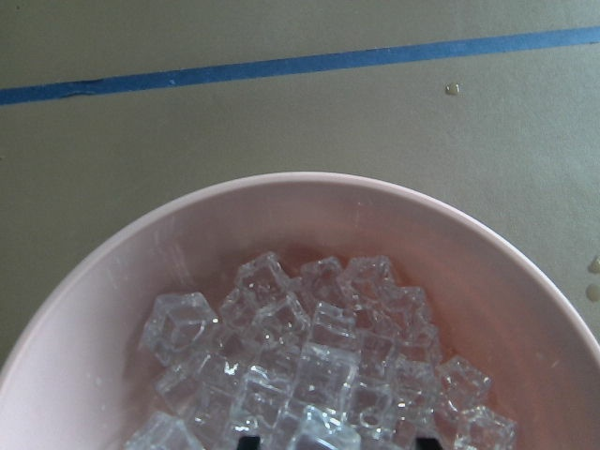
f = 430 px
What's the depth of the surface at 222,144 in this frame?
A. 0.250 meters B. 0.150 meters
A
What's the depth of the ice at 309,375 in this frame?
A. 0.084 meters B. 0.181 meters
B
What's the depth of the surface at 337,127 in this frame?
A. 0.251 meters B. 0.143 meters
A
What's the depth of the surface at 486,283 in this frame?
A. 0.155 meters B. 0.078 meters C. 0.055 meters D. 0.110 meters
A
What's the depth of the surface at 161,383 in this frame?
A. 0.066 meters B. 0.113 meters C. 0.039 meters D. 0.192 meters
D
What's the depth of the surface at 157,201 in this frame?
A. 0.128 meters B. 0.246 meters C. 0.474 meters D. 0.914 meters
B
